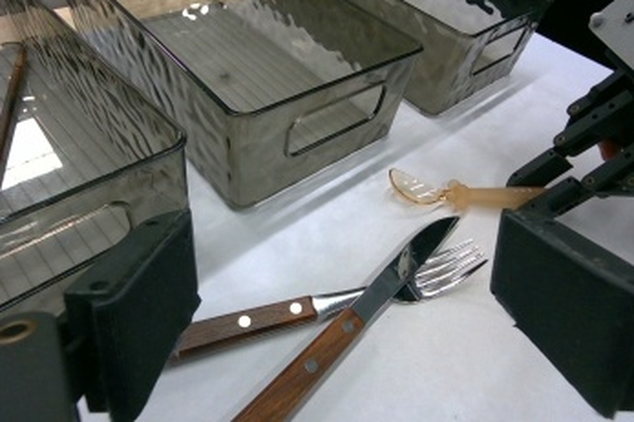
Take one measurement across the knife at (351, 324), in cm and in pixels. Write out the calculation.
Physical span ≈ 1.5 cm
Edges: (340, 313), (361, 333)
Span in pixels = √((361 − 340)² + (333 − 313)²) = 29 px
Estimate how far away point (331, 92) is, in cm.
22.3
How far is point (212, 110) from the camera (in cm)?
20.5
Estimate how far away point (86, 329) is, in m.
0.064
